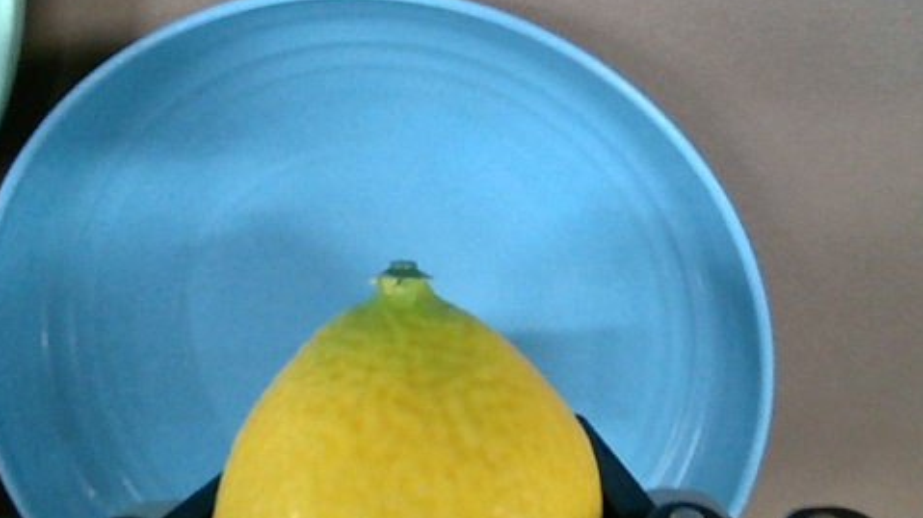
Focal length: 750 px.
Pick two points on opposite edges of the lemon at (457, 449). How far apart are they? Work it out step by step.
True size: about 5.3 cm
Opposite edges: (232, 449), (592, 449)
Size in the image = 592 - 232 = 360 px
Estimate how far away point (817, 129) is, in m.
0.190
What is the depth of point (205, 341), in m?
0.201
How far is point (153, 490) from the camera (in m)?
0.205
